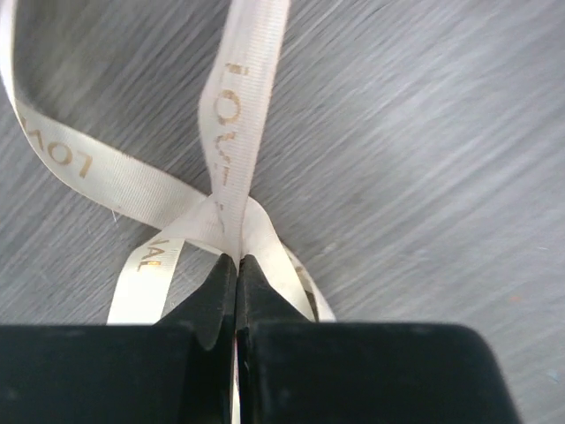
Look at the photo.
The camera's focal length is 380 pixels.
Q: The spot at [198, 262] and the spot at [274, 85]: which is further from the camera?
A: the spot at [198, 262]
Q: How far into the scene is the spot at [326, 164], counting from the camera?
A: approximately 15.2 cm
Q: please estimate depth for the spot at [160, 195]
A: approximately 15.2 cm
